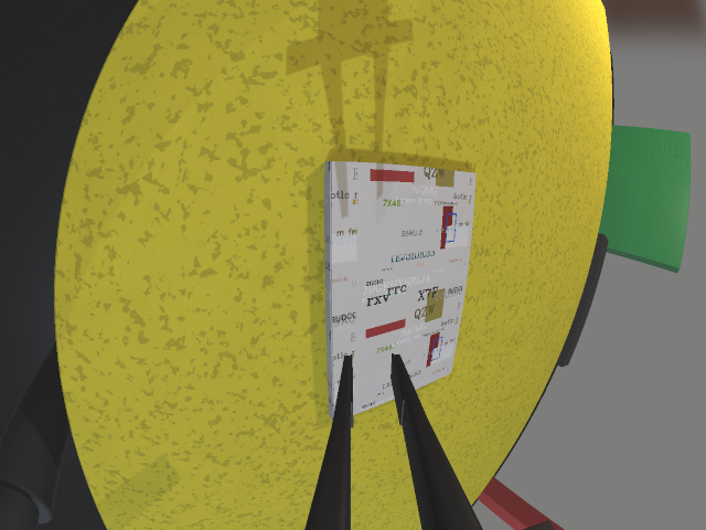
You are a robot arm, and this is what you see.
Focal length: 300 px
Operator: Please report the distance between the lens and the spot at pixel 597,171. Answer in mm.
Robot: Approximately 529 millimeters
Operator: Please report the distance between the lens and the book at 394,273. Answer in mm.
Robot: Approximately 264 millimeters
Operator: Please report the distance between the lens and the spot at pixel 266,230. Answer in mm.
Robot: Approximately 209 millimeters
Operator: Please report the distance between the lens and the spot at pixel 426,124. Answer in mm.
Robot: Approximately 254 millimeters
